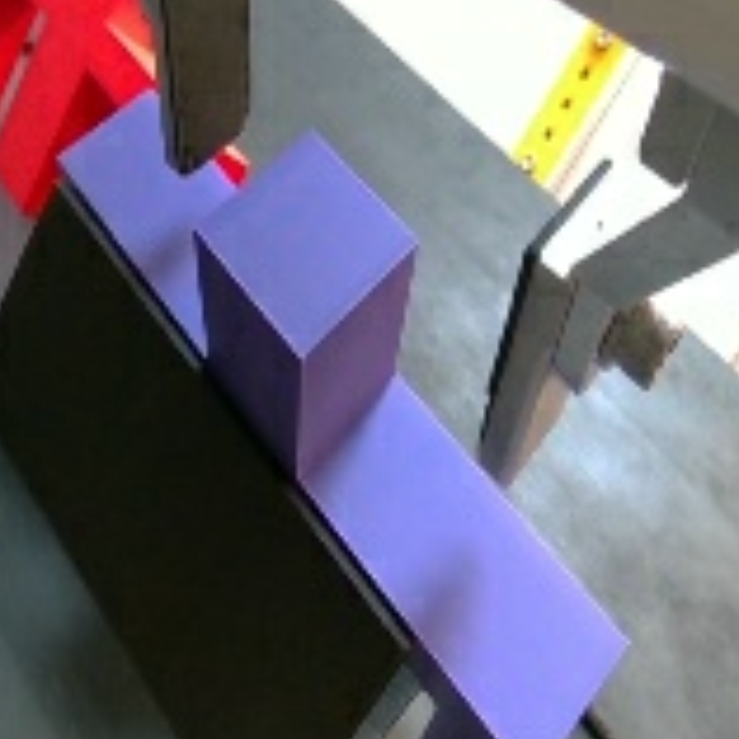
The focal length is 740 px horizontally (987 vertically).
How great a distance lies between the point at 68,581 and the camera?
0.16 m

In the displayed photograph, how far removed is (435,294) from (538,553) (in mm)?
297

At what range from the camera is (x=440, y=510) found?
0.504 feet

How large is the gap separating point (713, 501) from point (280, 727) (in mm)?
326

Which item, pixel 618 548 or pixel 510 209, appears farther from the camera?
pixel 510 209

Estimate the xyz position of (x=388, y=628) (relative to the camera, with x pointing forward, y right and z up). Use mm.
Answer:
(140, 3, -37)

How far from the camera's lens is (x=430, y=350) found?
42.4 centimetres

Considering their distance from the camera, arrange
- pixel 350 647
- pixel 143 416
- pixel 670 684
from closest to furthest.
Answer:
pixel 350 647
pixel 143 416
pixel 670 684

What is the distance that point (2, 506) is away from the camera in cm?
16.4

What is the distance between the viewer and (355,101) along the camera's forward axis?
51.3 cm

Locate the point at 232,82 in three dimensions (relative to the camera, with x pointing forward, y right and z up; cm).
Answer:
(15.5, -2.9, 4.5)

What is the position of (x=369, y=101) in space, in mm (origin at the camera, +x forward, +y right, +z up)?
(514, -1, 138)

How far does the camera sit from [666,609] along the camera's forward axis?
0.37 m

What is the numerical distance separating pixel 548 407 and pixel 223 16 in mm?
84

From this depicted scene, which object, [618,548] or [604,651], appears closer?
[604,651]

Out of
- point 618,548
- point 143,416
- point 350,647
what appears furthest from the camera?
point 618,548

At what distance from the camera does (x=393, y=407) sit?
0.534 feet

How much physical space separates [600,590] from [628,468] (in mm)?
60

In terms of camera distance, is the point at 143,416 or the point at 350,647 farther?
the point at 143,416

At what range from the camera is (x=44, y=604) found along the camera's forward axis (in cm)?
15.3

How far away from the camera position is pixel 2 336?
0.18 metres

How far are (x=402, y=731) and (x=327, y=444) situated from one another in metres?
0.10
